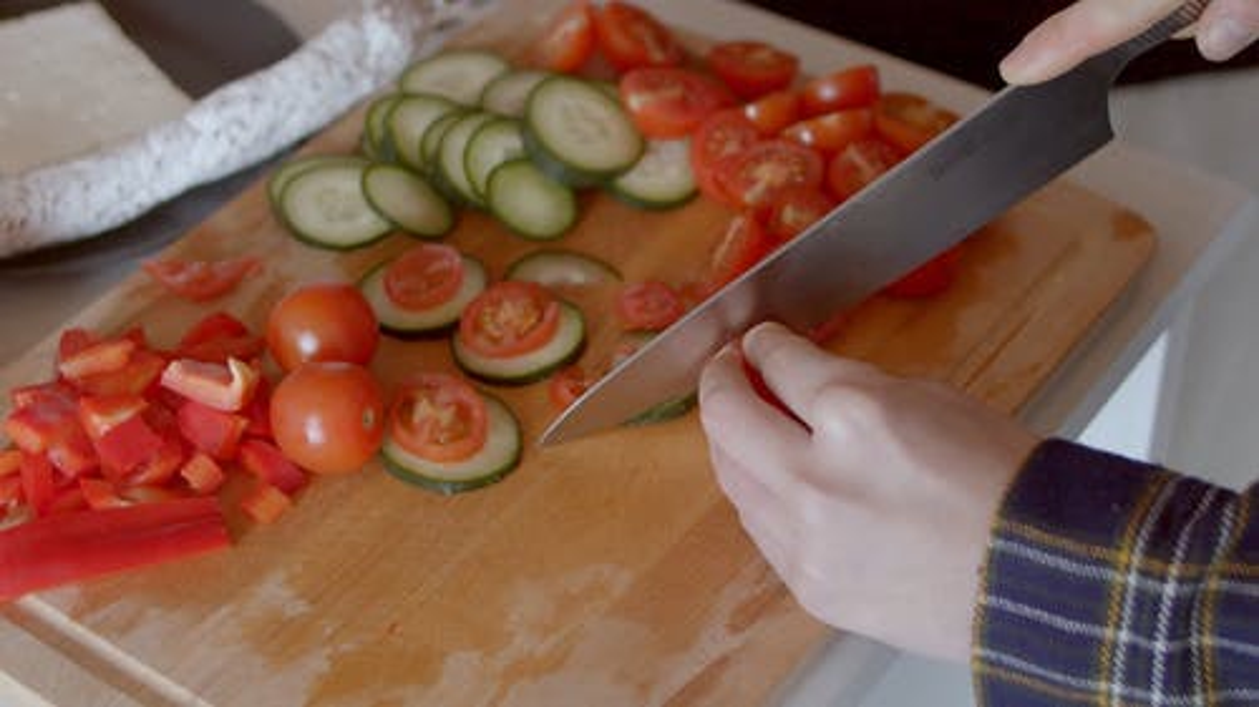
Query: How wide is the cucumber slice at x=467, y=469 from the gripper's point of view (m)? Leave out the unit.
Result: 0.04
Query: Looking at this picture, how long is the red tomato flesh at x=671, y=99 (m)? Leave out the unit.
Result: 0.04
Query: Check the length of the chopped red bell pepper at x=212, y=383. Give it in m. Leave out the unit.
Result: 0.03
